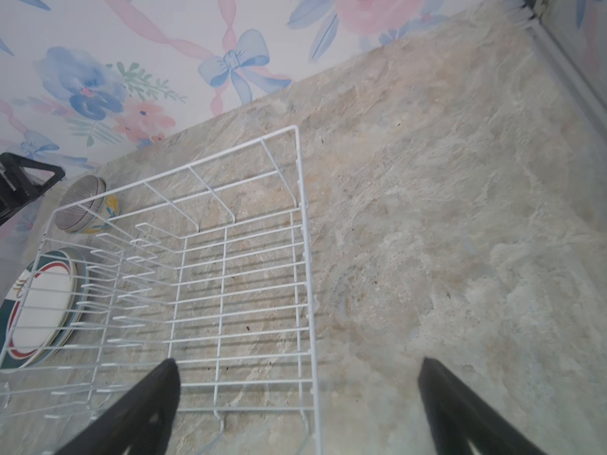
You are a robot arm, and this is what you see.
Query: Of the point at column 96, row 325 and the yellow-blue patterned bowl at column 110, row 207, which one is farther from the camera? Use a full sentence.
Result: Between the yellow-blue patterned bowl at column 110, row 207 and the point at column 96, row 325, the one lying at greater depth is the yellow-blue patterned bowl at column 110, row 207.
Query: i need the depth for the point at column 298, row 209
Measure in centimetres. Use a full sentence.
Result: Seen from the camera, the point at column 298, row 209 lies at a depth of 37.5 centimetres.
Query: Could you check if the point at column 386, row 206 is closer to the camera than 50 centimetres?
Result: yep
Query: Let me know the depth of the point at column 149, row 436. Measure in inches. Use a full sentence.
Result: The point at column 149, row 436 sits 3.0 inches from the camera.
